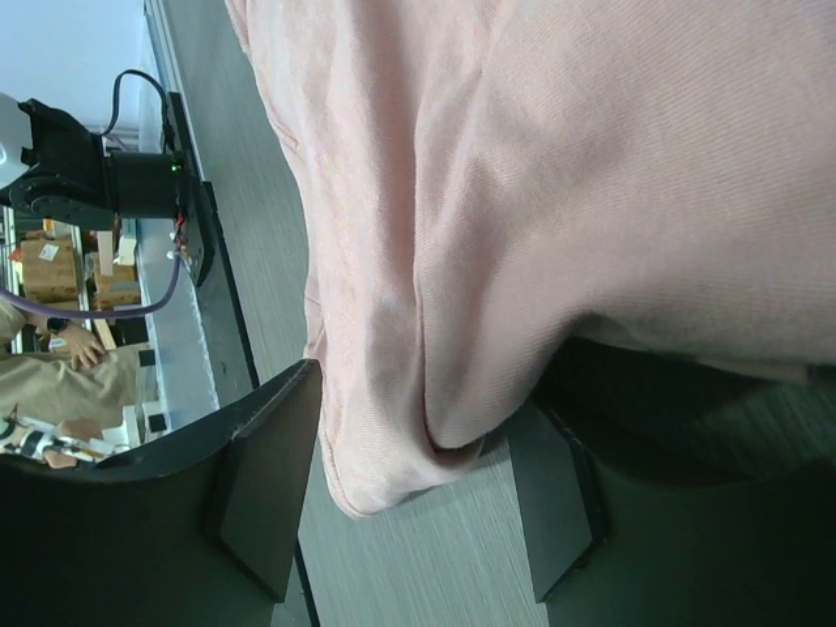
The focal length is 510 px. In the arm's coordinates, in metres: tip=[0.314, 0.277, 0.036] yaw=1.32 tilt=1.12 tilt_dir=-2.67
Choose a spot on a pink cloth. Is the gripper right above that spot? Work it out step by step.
Pink cloth: at (520, 170)
Spot straight below the gripper: (410, 374)
Offset right in the picture ≈ 0.047 m
Offset up in the picture ≈ 0.052 m
Picture right, in the arm's axes = (cos(yaw), sin(yaw)) = (cos(1.32), sin(1.32)) = (0.248, 0.969)
Picture up, in the arm's axes = (-sin(yaw), cos(yaw)) = (-0.969, 0.248)
Move = offset right × picture right + offset up × picture up = 0.047 × (0.248, 0.969) + 0.052 × (-0.969, 0.248) = (-0.039, 0.058) m
Target = tip + move = (0.314, 0.277) + (-0.039, 0.058) = (0.275, 0.335) m
Distance to move = √((-0.039)² + 0.058²) = 0.070 m
Lined up (within 0.02 m)? 0.070 ≥ 0.02, so no
